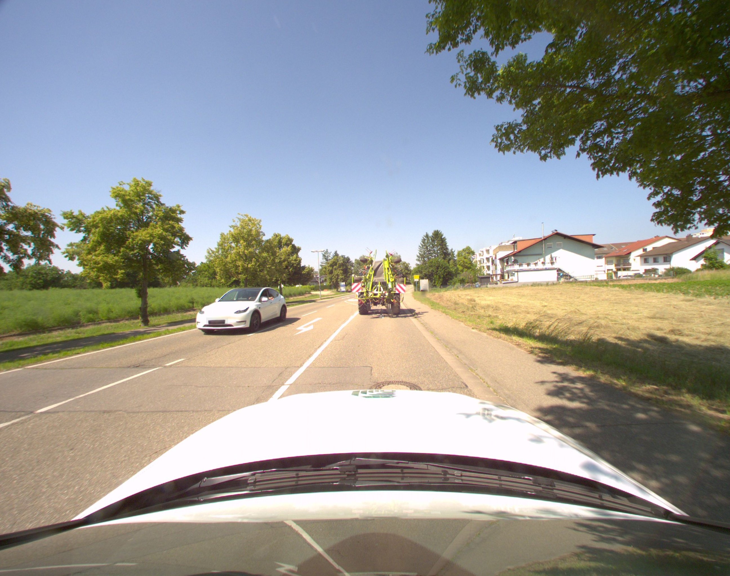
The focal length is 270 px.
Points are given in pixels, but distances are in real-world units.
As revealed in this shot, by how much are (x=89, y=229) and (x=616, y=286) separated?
5185 centimetres

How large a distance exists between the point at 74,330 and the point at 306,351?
20632mm

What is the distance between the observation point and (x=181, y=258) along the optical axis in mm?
15427

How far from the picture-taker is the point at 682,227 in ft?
15.9

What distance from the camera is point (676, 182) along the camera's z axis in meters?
4.19

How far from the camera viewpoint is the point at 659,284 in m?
34.8

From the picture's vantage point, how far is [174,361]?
6074mm

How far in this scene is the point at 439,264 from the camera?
53099 mm

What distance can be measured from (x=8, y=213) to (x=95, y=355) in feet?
22.6

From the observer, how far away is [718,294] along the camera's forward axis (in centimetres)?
2500

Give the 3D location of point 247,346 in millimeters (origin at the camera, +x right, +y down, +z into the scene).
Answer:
(-3284, 1611, 7349)

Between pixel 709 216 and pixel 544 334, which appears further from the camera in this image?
pixel 544 334

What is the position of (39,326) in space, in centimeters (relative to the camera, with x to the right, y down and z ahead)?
(-1996, 240, 1649)

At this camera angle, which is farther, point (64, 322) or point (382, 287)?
point (64, 322)

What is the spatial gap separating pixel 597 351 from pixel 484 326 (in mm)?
3885

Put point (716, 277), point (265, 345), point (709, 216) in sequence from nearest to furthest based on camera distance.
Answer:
1. point (709, 216)
2. point (265, 345)
3. point (716, 277)

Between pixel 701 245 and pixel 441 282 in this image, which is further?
pixel 701 245

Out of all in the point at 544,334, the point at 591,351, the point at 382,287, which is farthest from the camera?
the point at 382,287

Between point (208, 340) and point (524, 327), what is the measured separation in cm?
1025

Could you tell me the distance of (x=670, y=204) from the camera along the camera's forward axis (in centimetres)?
487

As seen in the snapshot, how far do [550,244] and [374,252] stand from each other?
4921 centimetres

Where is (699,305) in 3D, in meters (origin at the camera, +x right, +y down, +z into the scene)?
(24.39, 1.42, 20.25)

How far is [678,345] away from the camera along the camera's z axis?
9936mm
